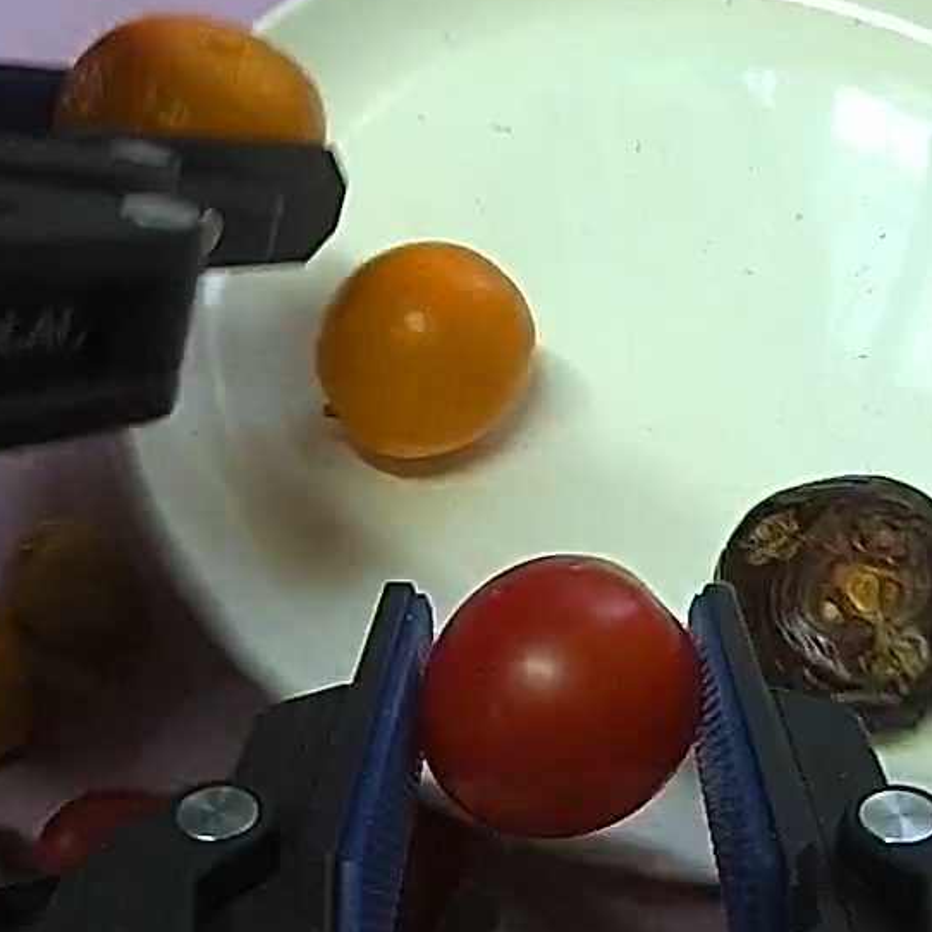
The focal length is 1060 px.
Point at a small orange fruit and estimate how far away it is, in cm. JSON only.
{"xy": [423, 351], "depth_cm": 18.0}
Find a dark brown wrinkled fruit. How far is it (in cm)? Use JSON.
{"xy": [858, 600], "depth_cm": 15.1}
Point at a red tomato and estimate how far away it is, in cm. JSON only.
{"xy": [561, 692], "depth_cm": 9.7}
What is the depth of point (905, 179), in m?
0.251
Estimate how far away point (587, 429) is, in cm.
20.6
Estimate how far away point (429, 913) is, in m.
0.135
